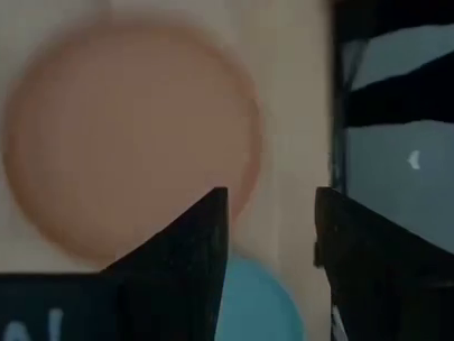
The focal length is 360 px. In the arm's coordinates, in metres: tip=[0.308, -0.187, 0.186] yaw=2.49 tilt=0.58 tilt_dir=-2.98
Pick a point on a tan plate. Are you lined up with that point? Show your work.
Tan plate: at (130, 139)
Going straight down, the gripper lands at: (157, 181)
Error right in the picture ≈ -0.021 m
Error up in the picture ≈ 0.033 m
Picture right, in the arm's axes = (cos(yaw), sin(yaw)) = (cos(2.49), sin(2.49)) = (-0.795, 0.606)
Picture up, in the arm's axes = (-sin(yaw), cos(yaw)) = (-0.606, -0.795)
Move = error right × picture right + error up × picture up = -0.021 × (-0.795, 0.606) + 0.033 × (-0.606, -0.795) = (-0.003, -0.039) m
Goal = tip + move = (0.308, -0.187) + (-0.003, -0.039) = (0.305, -0.226) m
Distance to move = √((-0.003)² + (-0.039)²) = 0.039 m
Lined up (within 0.02 m)? 0.039 ≥ 0.02, so no
